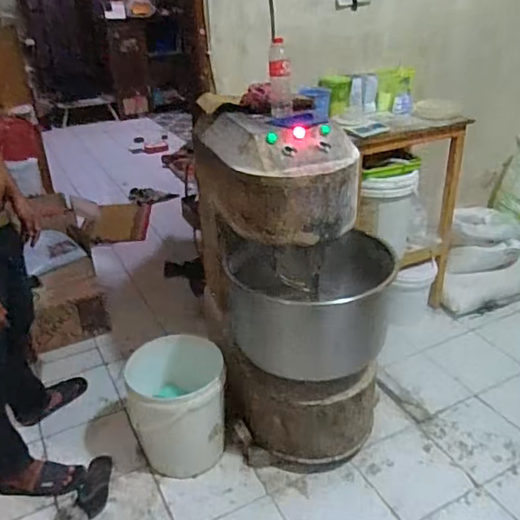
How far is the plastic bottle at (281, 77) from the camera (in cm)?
158.0
